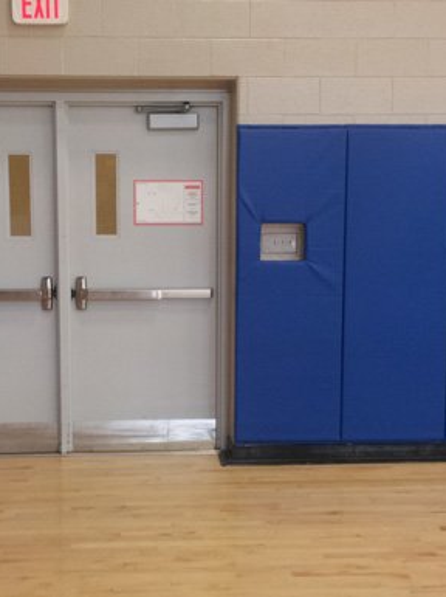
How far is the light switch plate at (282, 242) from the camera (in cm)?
409.0
